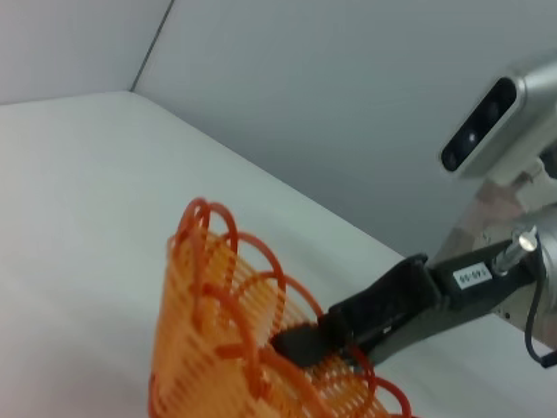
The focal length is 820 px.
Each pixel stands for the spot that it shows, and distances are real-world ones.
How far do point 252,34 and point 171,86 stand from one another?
0.10 metres

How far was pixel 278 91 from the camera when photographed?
2.645 feet

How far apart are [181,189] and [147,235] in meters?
0.10

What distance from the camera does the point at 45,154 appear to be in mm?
588

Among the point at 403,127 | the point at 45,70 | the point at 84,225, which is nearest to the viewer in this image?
the point at 84,225

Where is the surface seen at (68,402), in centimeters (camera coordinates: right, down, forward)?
(-9.5, 8.8, 37.1)

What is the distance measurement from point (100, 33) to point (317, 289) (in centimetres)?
28.7

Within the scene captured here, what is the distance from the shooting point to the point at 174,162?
698 millimetres

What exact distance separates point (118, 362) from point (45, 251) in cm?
9.6

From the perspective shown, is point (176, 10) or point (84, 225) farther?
point (176, 10)

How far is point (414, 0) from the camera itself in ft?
2.49

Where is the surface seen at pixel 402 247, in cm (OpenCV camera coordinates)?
(12.8, 4.0, 84.9)

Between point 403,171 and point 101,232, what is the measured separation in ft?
1.25

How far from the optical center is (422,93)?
79.0cm

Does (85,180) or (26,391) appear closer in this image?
(26,391)

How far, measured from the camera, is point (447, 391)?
563 millimetres

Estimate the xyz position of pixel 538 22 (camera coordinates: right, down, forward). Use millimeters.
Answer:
(235, -169, 753)

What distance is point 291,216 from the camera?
717 mm

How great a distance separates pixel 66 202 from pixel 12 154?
0.06 metres

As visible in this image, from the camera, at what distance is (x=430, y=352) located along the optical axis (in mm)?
607

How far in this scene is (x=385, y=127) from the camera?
0.81m

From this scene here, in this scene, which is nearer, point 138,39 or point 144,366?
point 144,366

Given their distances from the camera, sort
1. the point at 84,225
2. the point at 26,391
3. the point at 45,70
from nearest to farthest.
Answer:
1. the point at 26,391
2. the point at 84,225
3. the point at 45,70
